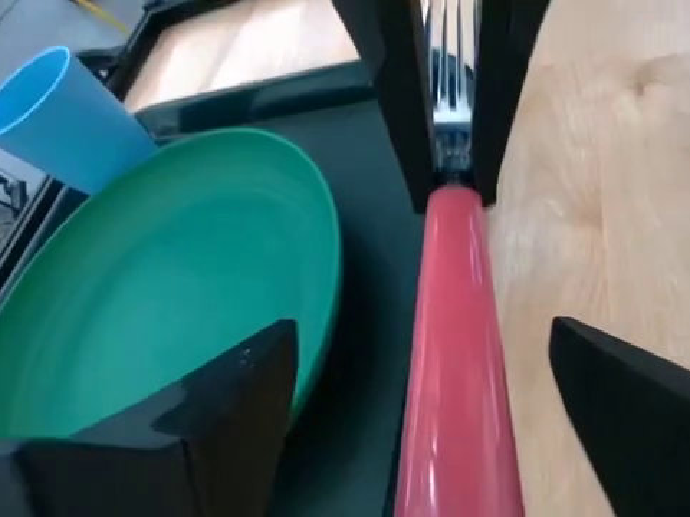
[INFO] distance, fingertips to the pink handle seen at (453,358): 34 mm
